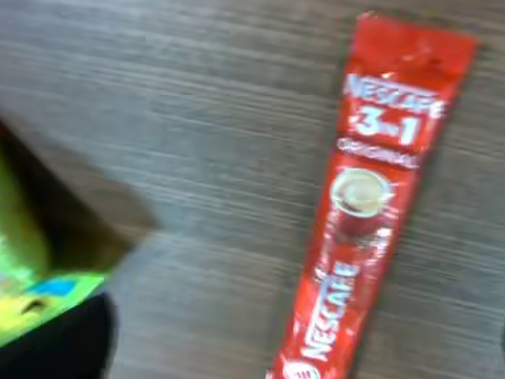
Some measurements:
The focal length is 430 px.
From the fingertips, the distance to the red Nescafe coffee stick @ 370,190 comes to 5.4 centimetres.
